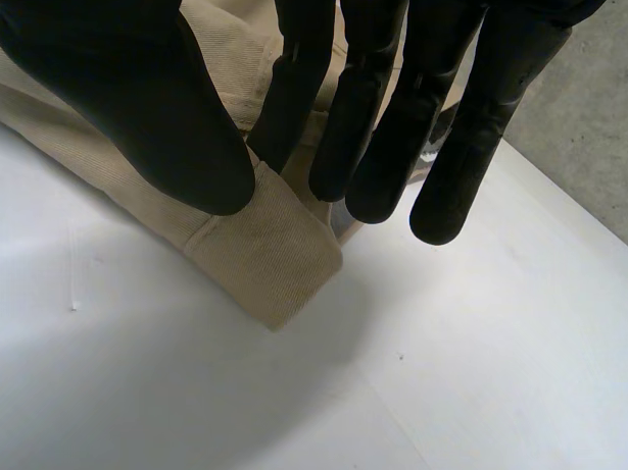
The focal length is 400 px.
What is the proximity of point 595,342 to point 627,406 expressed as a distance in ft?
0.12

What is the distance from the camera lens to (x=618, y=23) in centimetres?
49.9

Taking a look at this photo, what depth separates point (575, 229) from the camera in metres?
0.45

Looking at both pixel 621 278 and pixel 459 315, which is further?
pixel 621 278

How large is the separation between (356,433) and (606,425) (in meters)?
0.14

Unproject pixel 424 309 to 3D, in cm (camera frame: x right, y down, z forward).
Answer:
(5.3, 3.6, 19.5)

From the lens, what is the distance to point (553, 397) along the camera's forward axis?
19.2cm

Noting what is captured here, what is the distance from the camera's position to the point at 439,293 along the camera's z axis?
208 millimetres

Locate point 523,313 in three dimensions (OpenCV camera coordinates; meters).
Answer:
(0.119, 0.045, 0.228)

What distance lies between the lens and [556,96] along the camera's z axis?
1.818 ft

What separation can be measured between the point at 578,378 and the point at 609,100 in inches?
18.27

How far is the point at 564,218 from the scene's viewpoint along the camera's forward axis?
0.46 m

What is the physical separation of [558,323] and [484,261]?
2.15 inches

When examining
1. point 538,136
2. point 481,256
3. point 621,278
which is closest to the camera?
point 481,256

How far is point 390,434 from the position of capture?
0.14 m

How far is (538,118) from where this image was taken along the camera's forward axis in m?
0.57

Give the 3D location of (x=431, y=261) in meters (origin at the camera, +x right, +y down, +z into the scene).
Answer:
(0.065, 0.015, 0.221)

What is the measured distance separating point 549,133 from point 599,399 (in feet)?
1.53

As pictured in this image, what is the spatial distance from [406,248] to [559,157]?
0.47m

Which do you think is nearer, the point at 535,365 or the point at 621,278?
the point at 535,365

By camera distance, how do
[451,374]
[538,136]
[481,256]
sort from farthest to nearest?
1. [538,136]
2. [481,256]
3. [451,374]

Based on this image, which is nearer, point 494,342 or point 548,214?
point 494,342

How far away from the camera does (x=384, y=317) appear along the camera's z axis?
18.1 cm
